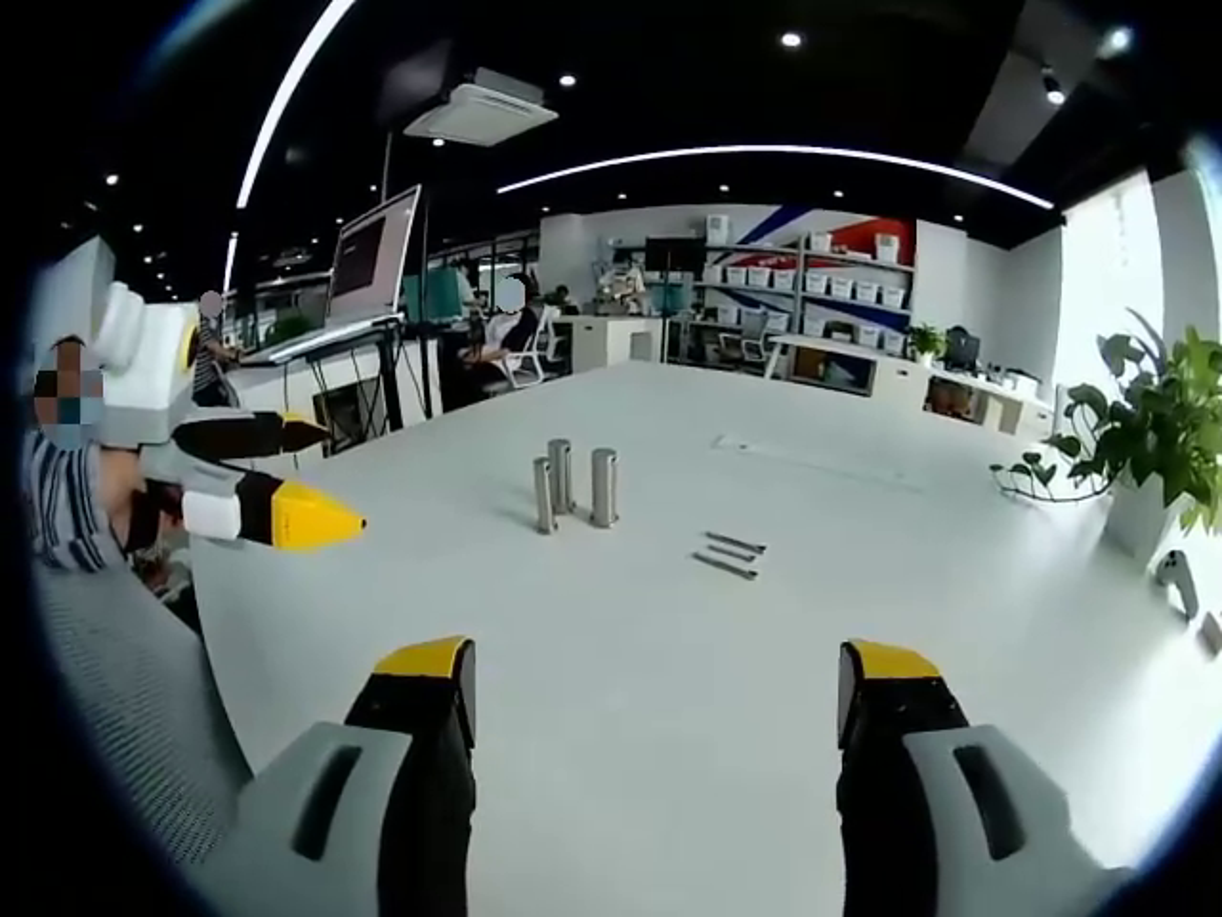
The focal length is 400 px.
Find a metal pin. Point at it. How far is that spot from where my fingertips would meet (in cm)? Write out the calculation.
Where the fingertips would meet: at (647, 651), depth ~ 12.5 cm
Metal pin: at (604, 463), depth ~ 31.9 cm
Ahead = object depth - fingertip depth = 31.9 - 12.5 = 19.4 cm
Right of the fingertips ~ -2.9 cm
Down from the fingertips ~ -6.5 cm
Straight-line distance = sqrt(ahead**2 + right**2 + down**2) = sqrt(19.4**2 + (-2.9)**2 + (-6.5)**2) = 20.7 cm
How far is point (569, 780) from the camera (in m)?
0.138
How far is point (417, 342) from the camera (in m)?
1.817
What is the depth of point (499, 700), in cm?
17.5
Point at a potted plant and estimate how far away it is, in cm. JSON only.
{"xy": [927, 342], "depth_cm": 246.5}
